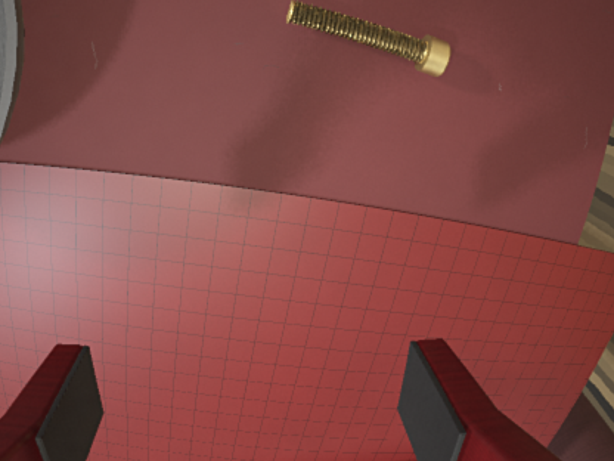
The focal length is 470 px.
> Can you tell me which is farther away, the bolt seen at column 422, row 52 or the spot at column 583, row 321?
The spot at column 583, row 321
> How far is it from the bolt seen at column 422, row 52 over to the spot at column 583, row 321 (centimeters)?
15.1 cm
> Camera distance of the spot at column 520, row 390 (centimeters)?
20.9 cm
